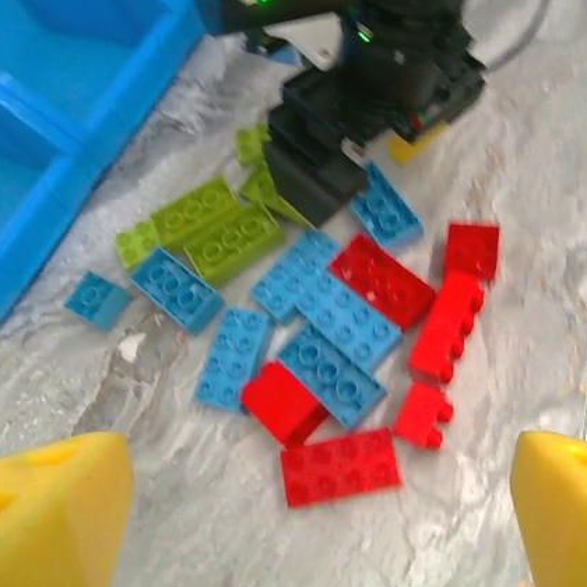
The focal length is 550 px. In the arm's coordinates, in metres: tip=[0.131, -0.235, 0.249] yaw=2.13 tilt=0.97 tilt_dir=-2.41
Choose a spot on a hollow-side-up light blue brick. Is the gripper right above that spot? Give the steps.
Hollow-side-up light blue brick: pixel (239, 350)
Going straight down, the gripper lands at: (431, 527)
Gap right in the image ≈ -0.106 m
Gap up in the image ≈ 0.100 m
Image right, in the arm's axes = (cos(yaw), sin(yaw)) = (cos(2.13), sin(2.13)) = (-0.531, 0.848)
Image up, in the arm's axes = (-sin(yaw), cos(yaw)) = (-0.848, -0.531)
Move = gap right × image right + gap up × image up = -0.106 × (-0.531, 0.848) + 0.100 × (-0.848, -0.531) = (-0.029, -0.143) m
New position = tip + move = (0.131, -0.235) + (-0.029, -0.143) = (0.102, -0.378) m
Length of the move = √((-0.029)² + (-0.143)²) = 0.146 m
Lined up (within 0.02 m)? 0.146 ≥ 0.02, so no
